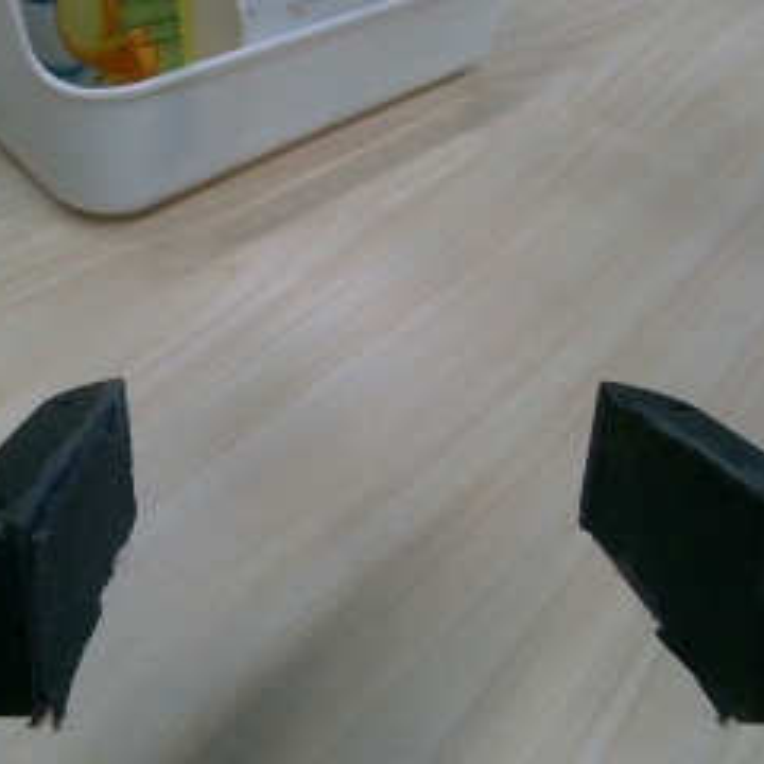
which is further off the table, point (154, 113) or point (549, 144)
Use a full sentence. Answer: Of point (154, 113) and point (549, 144), point (154, 113) is higher.
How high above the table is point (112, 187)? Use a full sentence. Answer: Relative to the table, the height of point (112, 187) is 17 mm.
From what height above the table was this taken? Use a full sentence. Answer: The camera is 155 mm above the table.
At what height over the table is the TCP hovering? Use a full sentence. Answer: The fingertips are 62 mm off the table.
